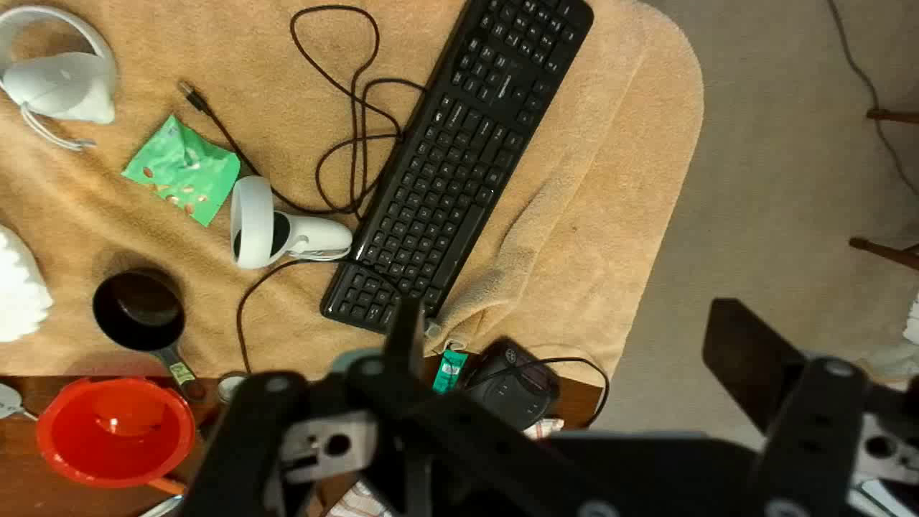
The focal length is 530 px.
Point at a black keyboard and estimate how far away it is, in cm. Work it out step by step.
Position in the image: (460, 165)
Endpoints: (404, 134), (506, 185)
Size in the image = √((506 − 404)² + (185 − 134)²) = 114 px
Real size ≈ 13.8 cm
Depth = focal length × real size / size in the image = 530 × 13.8 / 114 = 64.2 cm
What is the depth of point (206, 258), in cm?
58.2
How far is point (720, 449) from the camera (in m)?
0.093
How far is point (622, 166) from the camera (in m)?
0.696
